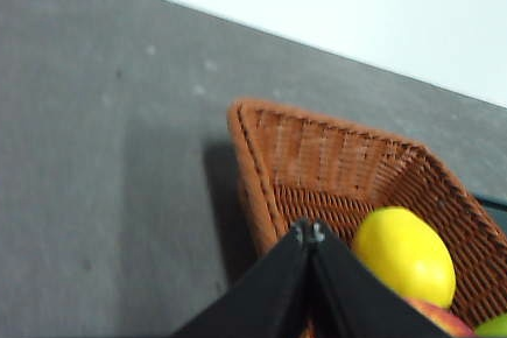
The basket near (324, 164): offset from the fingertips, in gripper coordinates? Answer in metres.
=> Move the gripper 0.012 metres right, 0.106 metres down and 0.280 metres forward.
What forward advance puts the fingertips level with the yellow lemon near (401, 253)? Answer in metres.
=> It's 0.153 metres.
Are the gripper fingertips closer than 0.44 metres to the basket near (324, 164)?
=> Yes
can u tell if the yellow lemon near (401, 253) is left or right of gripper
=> I'd say right.
